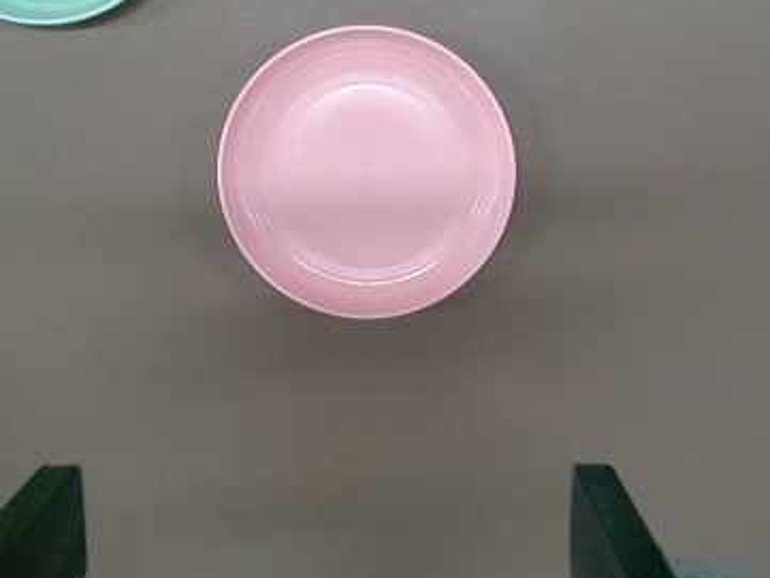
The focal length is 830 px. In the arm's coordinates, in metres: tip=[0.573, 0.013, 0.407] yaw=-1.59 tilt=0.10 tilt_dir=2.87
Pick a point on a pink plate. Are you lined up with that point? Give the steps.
Pink plate: at (367, 167)
Going straight down, the gripper lands at: (382, 149)
Error right in the image ≈ -0.011 m
Error up in the image ≈ -0.012 m
Image right, in the arm's axes = (cos(yaw), sin(yaw)) = (cos(-1.59), sin(-1.59)) = (-0.019, -1.000)
Image up, in the arm's axes = (-sin(yaw), cos(yaw)) = (1.000, -0.019)
Move = error right × image right + error up × image up = -0.011 × (-0.019, -1.000) + (-0.012) × (1.000, -0.019) = (-0.012, 0.011) m
New position = tip + move = (0.573, 0.013) + (-0.012, 0.011) = (0.561, 0.024) m
Distance to move = √((-0.012)² + 0.011²) = 0.016 m
Lined up (within 0.02 m)? 0.016 < 0.02, so yes
